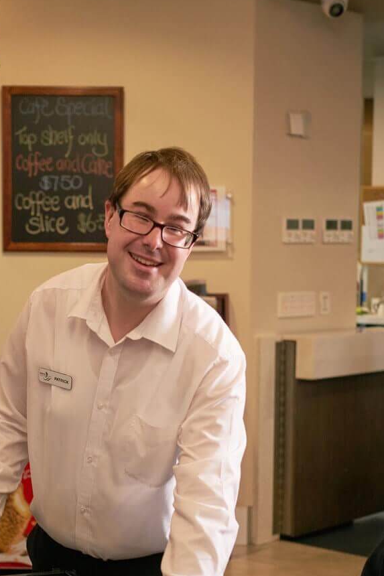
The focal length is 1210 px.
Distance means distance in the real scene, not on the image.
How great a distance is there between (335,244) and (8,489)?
419cm

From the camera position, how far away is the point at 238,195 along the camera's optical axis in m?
5.83

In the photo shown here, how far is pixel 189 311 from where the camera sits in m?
2.35

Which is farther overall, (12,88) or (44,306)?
(12,88)

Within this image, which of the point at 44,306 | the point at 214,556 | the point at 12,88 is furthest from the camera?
the point at 12,88

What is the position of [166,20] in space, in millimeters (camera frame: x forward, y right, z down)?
(5736, -121, -1252)

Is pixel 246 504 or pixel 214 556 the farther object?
pixel 246 504

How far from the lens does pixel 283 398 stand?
6015mm

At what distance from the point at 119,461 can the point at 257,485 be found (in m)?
3.77

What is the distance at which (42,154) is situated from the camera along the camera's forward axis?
222 inches

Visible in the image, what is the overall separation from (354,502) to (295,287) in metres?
1.23

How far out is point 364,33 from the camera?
7666 mm

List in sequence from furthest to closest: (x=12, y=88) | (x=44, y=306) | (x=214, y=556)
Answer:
(x=12, y=88) > (x=44, y=306) > (x=214, y=556)

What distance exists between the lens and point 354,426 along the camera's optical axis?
641cm

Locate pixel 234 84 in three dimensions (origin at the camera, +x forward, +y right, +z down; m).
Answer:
(5.79, 0.20, -0.96)

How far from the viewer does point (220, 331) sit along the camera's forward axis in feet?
7.66

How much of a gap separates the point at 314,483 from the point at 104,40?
2.43 m

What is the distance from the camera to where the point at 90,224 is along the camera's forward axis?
5649 millimetres

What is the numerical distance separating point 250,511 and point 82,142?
198 cm

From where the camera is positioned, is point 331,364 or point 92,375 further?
point 331,364

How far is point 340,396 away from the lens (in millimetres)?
6296

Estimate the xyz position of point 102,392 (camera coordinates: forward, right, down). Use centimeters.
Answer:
(229, -17, 20)

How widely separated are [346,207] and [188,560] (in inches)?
181
